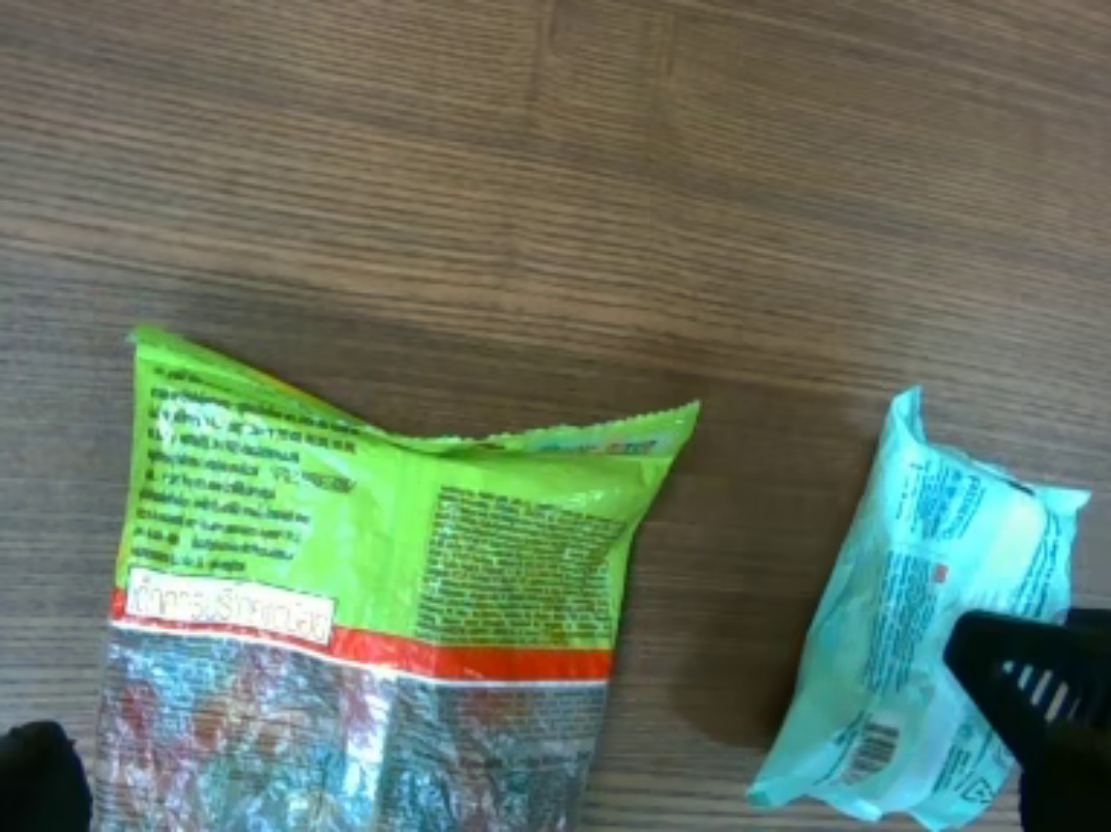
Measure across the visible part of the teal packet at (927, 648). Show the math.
Real size ≈ 10.5 cm
Opposite edges: (865, 819), (994, 467)
Size in the image = √((994 - 865)² + (819 - 467)²) = 375 px
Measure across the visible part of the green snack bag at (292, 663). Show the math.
Real size ≈ 12.4 cm
Opposite edges: (111, 641), (603, 702)
Size in the image = √((603 - 111)² + (702 - 641)²) = 496 px
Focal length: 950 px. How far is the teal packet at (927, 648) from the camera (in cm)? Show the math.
Depth = focal length · real size / size in the image = 950 · 10.5 / 375 = 26.6 cm
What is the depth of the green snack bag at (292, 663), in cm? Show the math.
Depth = focal length · real size / size in the image = 950 · 12.4 / 496 = 23.8 cm
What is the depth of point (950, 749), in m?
0.256
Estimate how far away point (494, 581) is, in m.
0.237
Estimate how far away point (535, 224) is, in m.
0.266
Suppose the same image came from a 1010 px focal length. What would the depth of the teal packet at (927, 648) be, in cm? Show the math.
Depth = focal length · real size / size in the image = 1010 · 10.5 / 375 = 28.3 cm
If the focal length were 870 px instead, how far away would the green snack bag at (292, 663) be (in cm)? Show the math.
Depth = focal length · real size / size in the image = 870 · 12.4 / 496 = 21.8 cm
